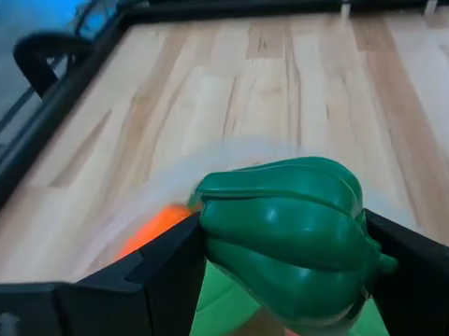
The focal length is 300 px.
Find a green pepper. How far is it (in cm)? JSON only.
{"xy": [291, 245], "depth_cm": 7.6}
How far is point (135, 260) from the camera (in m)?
0.069
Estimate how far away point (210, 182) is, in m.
0.100
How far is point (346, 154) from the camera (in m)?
0.252
